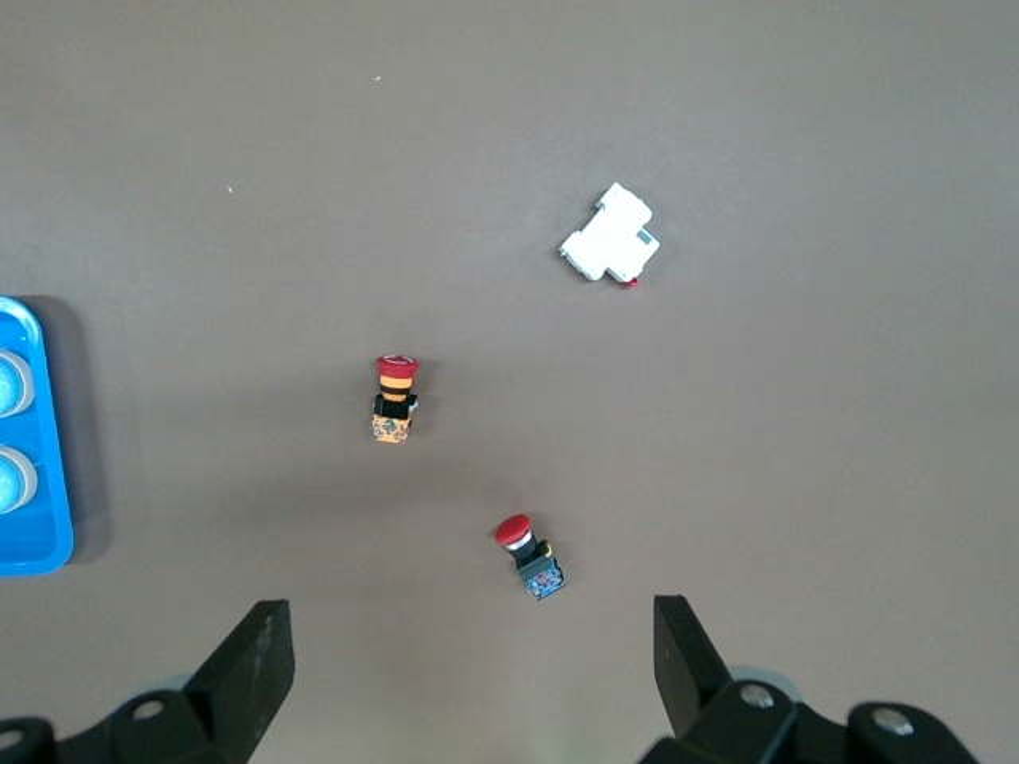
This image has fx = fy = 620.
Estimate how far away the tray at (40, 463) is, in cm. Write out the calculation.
Physical span: about 24.4 cm
Opposite edges: (37, 317), (37, 573)
Apparent span = 573 - 317 = 256 px
Distance = focal length * physical span / apparent span = 620 * 24.4 / 256 = 59.1 cm
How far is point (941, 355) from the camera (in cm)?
59.6
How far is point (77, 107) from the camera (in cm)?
54.4
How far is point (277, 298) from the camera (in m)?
0.575
